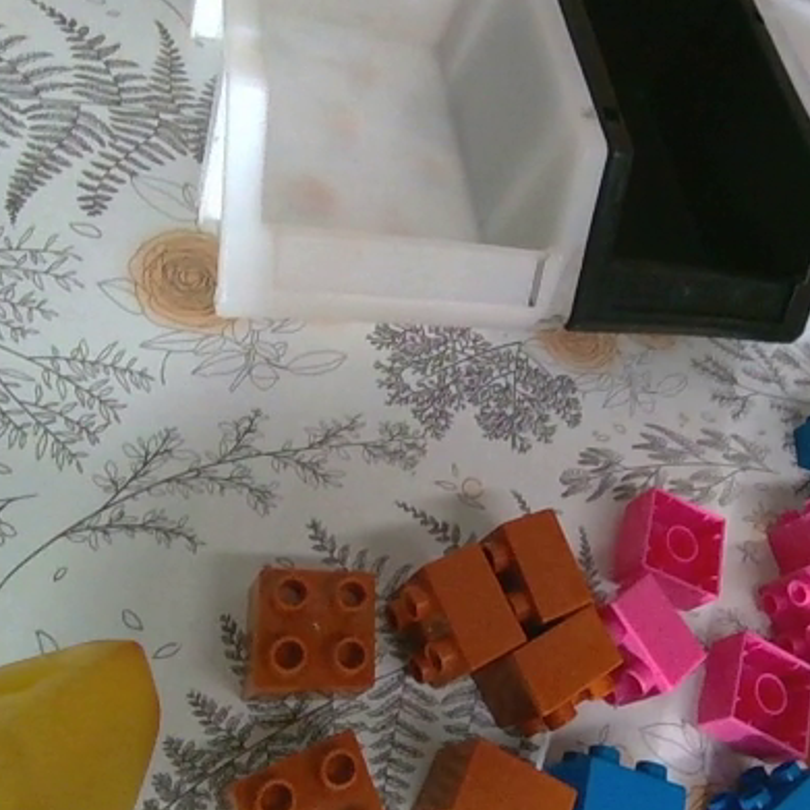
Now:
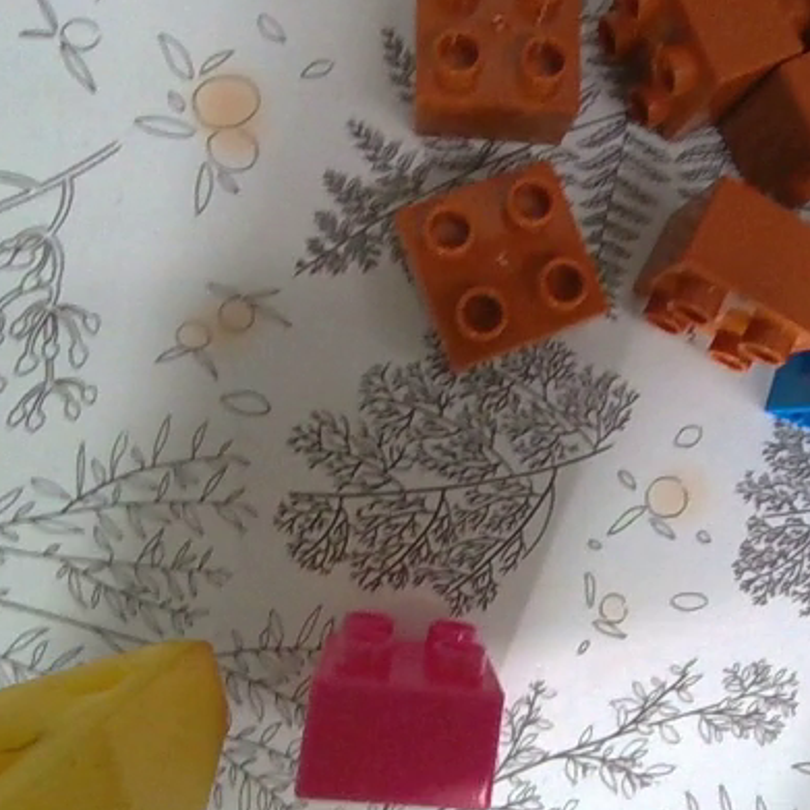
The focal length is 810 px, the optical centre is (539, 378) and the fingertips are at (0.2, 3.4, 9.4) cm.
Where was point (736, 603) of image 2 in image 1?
out of view
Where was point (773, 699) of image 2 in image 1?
out of view
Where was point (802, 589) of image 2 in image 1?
out of view
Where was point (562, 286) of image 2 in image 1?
out of view
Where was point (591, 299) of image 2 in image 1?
out of view
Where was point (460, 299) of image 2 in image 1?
out of view
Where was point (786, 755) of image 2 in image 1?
out of view
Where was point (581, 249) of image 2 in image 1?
[376, 802]
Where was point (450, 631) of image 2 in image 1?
out of view
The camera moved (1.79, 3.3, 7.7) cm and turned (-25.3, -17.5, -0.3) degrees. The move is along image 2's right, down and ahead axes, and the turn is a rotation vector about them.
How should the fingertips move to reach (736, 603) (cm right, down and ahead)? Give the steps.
Same point in image 1: out of view, so can't triangulate
Depth ~ 17.3 cm
Right of the camera = (x - centre x) * depth / focal length = (736 - 539) * 17.3 / 810 = 4.2 cm
Down from the camera = (y - centre y) * depth / focal length = (603 - 378) * 17.3 / 810 = 4.8 cm
From the fingertips = (right, down, depth) - fingertips = (4.2, 4.8, 17.3) - (0.2, 3.4, 9.4) = (4.0, 1.4, 7.9) cm
Between the fingers? no
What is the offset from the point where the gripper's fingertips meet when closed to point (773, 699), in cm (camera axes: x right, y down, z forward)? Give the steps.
Same point in image 1: out of view, so can't triangulate
Depth ~ 17.2 cm
Right of the camera = (x - centre x) * depth / focal length = (773 - 539) * 17.2 / 810 = 5.0 cm
Down from the camera = (y - centre y) * depth / focal length = (699 - 378) * 17.2 / 810 = 6.8 cm
From the fingertips = (right, down, depth) - fingertips = (5.0, 6.8, 17.2) - (0.2, 3.4, 9.4) = (4.8, 3.4, 7.8) cm
Between the fingers? no
